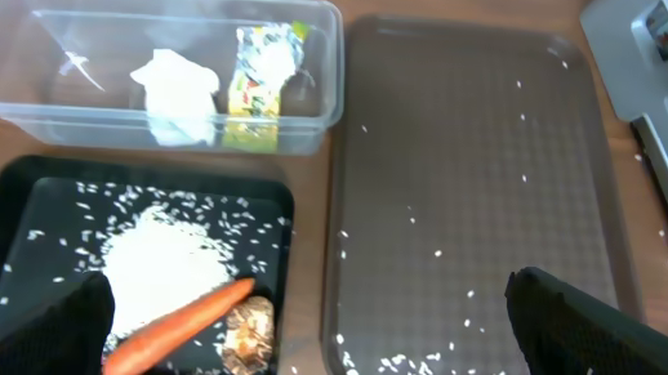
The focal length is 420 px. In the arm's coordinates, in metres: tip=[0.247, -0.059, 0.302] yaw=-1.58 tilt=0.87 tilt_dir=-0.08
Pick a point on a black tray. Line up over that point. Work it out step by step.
Black tray: pixel (13, 232)
Spot straight below the gripper: (280, 317)
Error right in the image ≈ -0.250 m
Error up in the image ≈ 0.068 m
Image right, in the arm's axes = (cos(yaw), sin(yaw)) = (cos(-1.58), sin(-1.58)) = (-0.009, -1.000)
Image up, in the arm's axes = (-sin(yaw), cos(yaw)) = (1.000, -0.009)
Move = error right · image right + error up · image up = -0.250 · (-0.009, -1.000) + 0.068 · (1.000, -0.009) = (0.070, 0.249) m
Target = tip + move = (0.247, -0.059) + (0.070, 0.249) = (0.317, 0.190) m
Distance to move = √(0.070² + 0.249²) = 0.259 m
Lined up before the move (within 0.02 m)? 0.259 ≥ 0.02, so no
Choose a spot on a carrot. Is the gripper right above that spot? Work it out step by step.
Carrot: pixel (187, 313)
Spot straight below the gripper: (280, 317)
Error right in the image ≈ -0.080 m
Error up in the image ≈ 0.001 m
Image right, in the arm's axes = (cos(yaw), sin(yaw)) = (cos(-1.58), sin(-1.58)) = (-0.009, -1.000)
Image up, in the arm's axes = (-sin(yaw), cos(yaw)) = (1.000, -0.009)
Move = error right · image right + error up · image up = -0.080 · (-0.009, -1.000) + 0.001 · (1.000, -0.009) = (0.002, 0.080) m
Target = tip + move = (0.247, -0.059) + (0.002, 0.080) = (0.249, 0.021) m
Distance to move = √(0.002² + 0.080²) = 0.080 m
Lined up (within 0.02 m)? 0.080 ≥ 0.02, so no
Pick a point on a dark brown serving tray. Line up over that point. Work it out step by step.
Dark brown serving tray: pixel (479, 169)
Spot straight below the gripper: (280, 317)
Error right in the image ≈ 0.205 m
Error up in the image ≈ 0.148 m
Image right, in the arm's axes = (cos(yaw), sin(yaw)) = (cos(-1.58), sin(-1.58)) = (-0.009, -1.000)
Image up, in the arm's axes = (-sin(yaw), cos(yaw)) = (1.000, -0.009)
Move = error right · image right + error up · image up = 0.205 · (-0.009, -1.000) + 0.148 · (1.000, -0.009) = (0.146, -0.206) m
Target = tip + move = (0.247, -0.059) + (0.146, -0.206) = (0.393, -0.265) m
Distance to move = √(0.146² + (-0.206)²) = 0.252 m
Lined up before the move (within 0.02 m)? 0.252 ≥ 0.02, so no
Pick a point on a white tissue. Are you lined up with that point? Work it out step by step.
White tissue: pixel (176, 96)
Spot straight below the gripper: (280, 317)
Error right in the image ≈ -0.118 m
Error up in the image ≈ 0.213 m
Image right, in the arm's axes = (cos(yaw), sin(yaw)) = (cos(-1.58), sin(-1.58)) = (-0.009, -1.000)
Image up, in the arm's axes = (-sin(yaw), cos(yaw)) = (1.000, -0.009)
Move = error right · image right + error up · image up = -0.118 · (-0.009, -1.000) + 0.213 · (1.000, -0.009) = (0.214, 0.116) m
Target = tip + move = (0.247, -0.059) + (0.214, 0.116) = (0.461, 0.057) m
Distance to move = √(0.214² + 0.116²) = 0.243 m
Lined up (within 0.02 m)? 0.243 ≥ 0.02, so no
